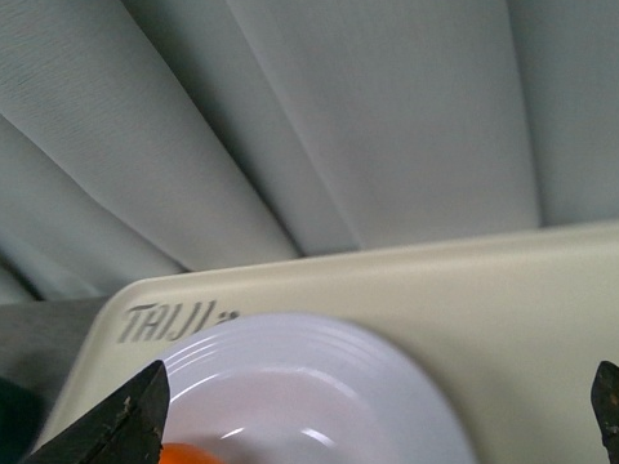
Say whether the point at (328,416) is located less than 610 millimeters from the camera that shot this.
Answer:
yes
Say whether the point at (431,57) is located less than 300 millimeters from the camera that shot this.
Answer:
yes
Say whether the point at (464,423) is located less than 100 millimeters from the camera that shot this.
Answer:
no
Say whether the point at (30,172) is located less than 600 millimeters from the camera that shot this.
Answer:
yes
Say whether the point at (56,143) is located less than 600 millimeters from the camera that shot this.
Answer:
yes
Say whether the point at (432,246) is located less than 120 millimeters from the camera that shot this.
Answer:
no
